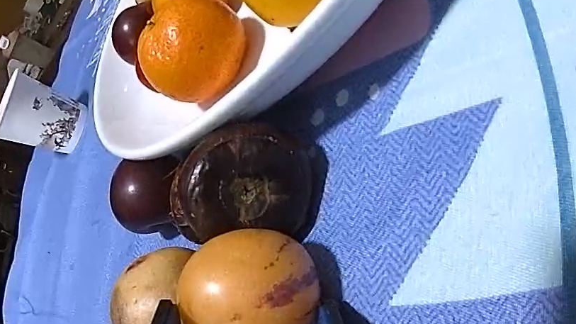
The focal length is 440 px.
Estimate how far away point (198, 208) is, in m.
0.132
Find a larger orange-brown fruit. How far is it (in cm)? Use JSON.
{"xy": [247, 293], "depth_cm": 11.2}
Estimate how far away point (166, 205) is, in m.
0.188
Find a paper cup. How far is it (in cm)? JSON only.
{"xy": [35, 116], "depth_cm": 36.5}
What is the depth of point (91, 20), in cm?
53.7
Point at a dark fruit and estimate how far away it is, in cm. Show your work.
Pixel: (247, 174)
Opposite edges: (171, 185), (312, 178)
Span in pixels = sqrt((312 - 171)^2 + (185 - 178)^2) = 141 px
True span: about 4.5 cm
Depth = focal length * true span / span in pixels = 440 * 4.5 / 141 = 14.0 cm
